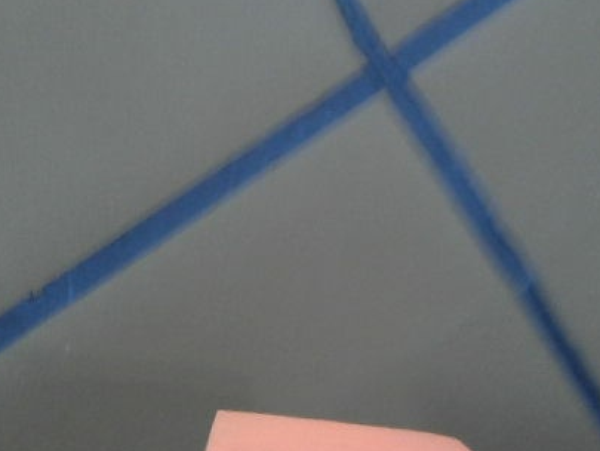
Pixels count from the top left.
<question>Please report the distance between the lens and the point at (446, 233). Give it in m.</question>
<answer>0.228 m.</answer>
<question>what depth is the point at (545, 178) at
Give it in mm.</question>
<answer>232 mm.</answer>
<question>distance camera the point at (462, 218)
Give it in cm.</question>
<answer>22.9 cm.</answer>
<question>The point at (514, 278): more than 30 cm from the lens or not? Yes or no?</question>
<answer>No.</answer>
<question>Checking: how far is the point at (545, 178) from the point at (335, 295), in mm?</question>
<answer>81 mm.</answer>
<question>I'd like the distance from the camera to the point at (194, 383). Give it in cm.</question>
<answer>22.1 cm.</answer>
